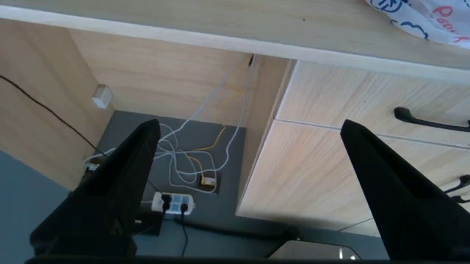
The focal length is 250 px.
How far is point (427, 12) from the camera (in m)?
0.28
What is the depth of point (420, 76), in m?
0.30
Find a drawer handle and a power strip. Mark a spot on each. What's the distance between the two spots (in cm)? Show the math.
Drawer handle: at (404, 116), depth ≈ 34.8 cm
Power strip: at (180, 198), depth ≈ 102.4 cm
Offset in the image plane ≈ 54.8 cm
Depth offset = 102.4 - 34.8 = 67.6 cm
Total distance = sqrt(offset in the image plane^2 + depth offset^2) = sqrt(54.8^2 + 67.6^2) = 87.0 cm
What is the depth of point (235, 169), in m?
1.13
